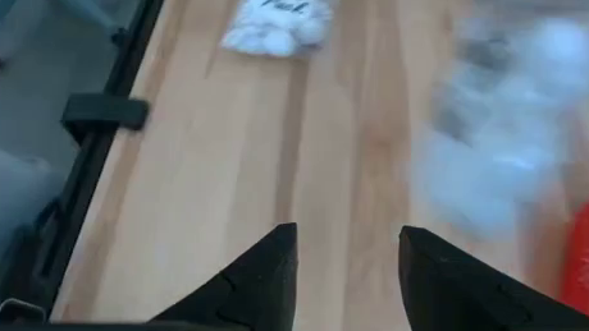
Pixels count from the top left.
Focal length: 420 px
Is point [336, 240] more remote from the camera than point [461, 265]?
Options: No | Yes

Yes

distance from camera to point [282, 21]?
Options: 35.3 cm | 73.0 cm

35.3 cm

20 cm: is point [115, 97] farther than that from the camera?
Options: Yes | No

Yes

